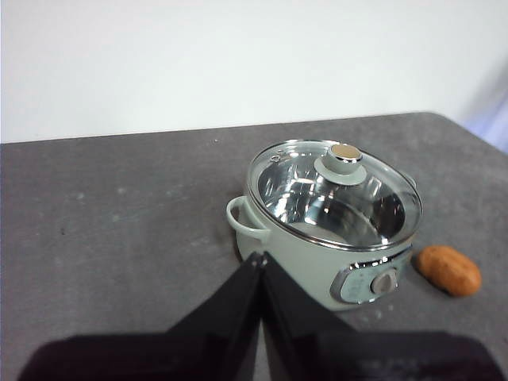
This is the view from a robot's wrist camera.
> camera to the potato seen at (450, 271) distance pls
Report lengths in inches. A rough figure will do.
21 inches
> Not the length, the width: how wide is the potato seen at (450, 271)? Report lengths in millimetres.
62 millimetres
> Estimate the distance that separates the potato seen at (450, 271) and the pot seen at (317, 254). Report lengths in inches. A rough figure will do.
10 inches
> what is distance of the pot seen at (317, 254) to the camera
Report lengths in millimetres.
410 millimetres
